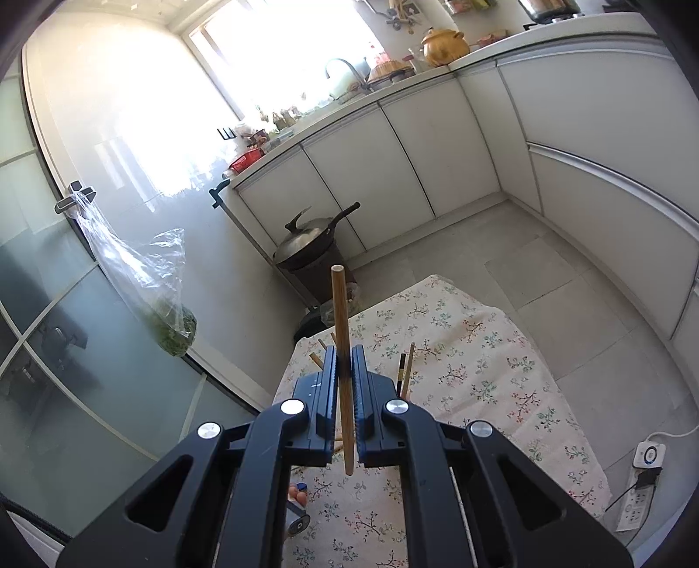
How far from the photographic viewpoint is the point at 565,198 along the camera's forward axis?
633 mm

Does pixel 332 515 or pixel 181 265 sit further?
pixel 181 265

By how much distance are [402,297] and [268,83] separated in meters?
1.733

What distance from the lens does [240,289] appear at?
0.993m

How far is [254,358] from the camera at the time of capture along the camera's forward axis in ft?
2.969

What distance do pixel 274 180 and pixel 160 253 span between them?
0.895 meters

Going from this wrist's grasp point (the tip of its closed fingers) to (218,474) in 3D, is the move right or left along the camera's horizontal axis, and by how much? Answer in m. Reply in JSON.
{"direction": "left", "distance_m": 0.036}

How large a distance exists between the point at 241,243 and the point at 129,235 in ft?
1.908

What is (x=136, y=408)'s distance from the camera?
0.352m

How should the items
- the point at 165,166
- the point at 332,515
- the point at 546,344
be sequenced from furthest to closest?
the point at 165,166 → the point at 546,344 → the point at 332,515

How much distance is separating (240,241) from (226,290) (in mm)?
298

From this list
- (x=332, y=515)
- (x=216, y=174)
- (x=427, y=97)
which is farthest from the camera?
(x=216, y=174)

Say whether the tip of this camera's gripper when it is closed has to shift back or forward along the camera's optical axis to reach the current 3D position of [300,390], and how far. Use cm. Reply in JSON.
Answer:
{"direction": "back", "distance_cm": 3.4}

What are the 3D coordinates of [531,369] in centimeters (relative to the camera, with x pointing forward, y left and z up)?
(36.4, -31.7, -13.8)

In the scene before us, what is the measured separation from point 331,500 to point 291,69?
2115 mm

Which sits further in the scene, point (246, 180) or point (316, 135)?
point (246, 180)

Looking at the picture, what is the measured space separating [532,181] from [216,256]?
4.162 ft

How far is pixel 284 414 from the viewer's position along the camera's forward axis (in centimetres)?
7.6

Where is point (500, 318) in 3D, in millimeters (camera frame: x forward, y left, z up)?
(481, -316, -60)

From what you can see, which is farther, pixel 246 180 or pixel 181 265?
pixel 246 180

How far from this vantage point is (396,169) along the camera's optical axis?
3.790 feet

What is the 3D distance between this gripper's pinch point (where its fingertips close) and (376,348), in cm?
48.7

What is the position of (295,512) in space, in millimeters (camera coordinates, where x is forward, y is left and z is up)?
(239, 61, -271)

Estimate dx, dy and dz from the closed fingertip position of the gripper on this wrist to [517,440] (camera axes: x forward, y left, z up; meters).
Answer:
(0.164, -0.257, -0.190)

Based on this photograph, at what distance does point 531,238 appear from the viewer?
93.3cm

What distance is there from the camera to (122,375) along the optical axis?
0.359 metres

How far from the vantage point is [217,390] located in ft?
1.896
